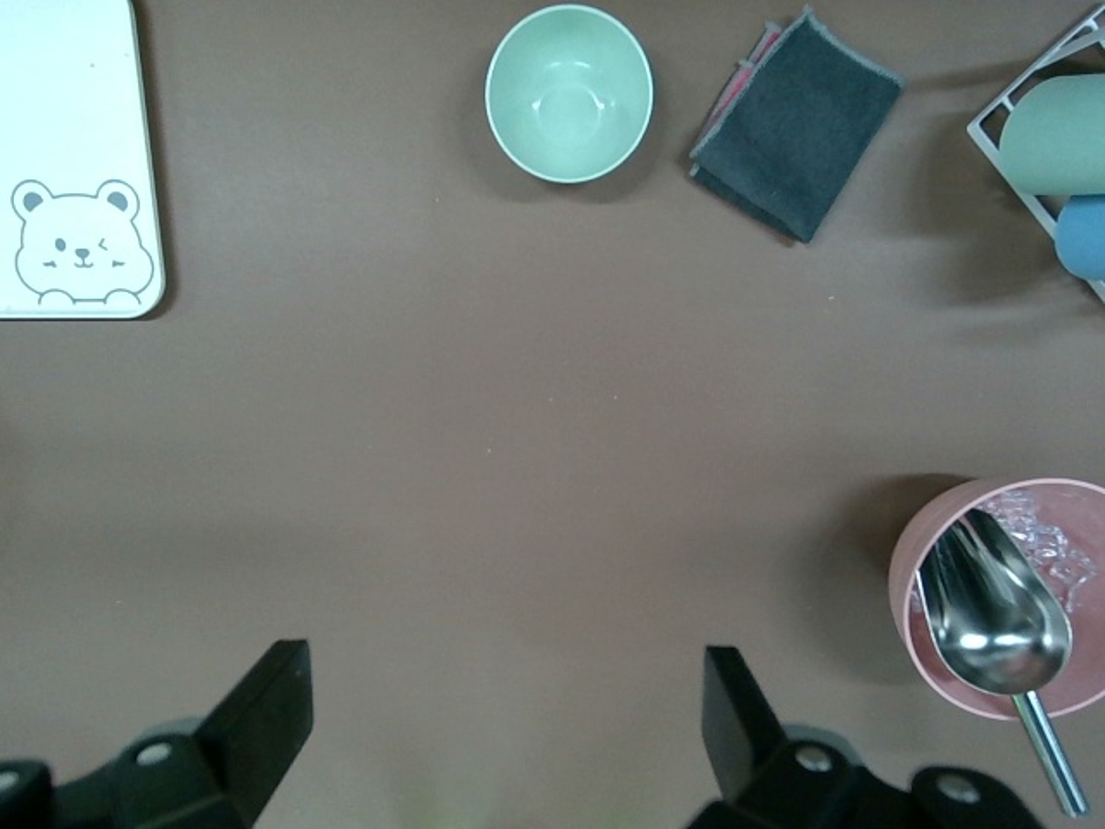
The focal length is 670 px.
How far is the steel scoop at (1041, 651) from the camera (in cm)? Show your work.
Physical span ≈ 7.8 cm
Endpoints: (988, 692), (1070, 629)
Span in the image = √((1070 - 988)² + (692 - 629)²) = 103 px
Distance from the camera = focal length · physical span / span in the image = 670 · 7.8 / 103 = 50.7 cm
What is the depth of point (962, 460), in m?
0.577
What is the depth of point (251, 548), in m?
0.603
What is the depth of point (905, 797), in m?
0.101
